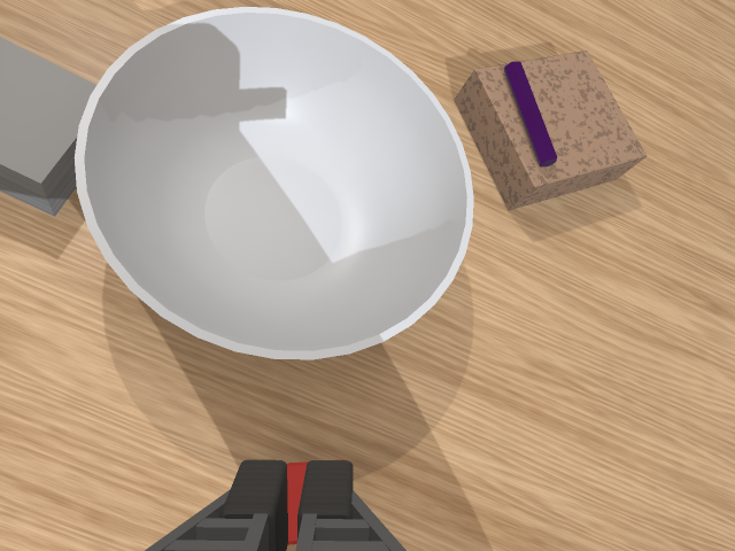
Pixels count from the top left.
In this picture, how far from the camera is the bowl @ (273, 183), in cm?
The depth is 26.8 centimetres.
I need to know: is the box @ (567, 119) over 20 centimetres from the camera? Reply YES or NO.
YES
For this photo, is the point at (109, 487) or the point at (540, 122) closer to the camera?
The point at (109, 487) is closer.
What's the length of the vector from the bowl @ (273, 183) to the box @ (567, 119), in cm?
approx 15.3 centimetres
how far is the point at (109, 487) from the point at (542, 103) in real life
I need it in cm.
About 25.8 centimetres apart.
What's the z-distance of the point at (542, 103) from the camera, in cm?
30.2 centimetres.
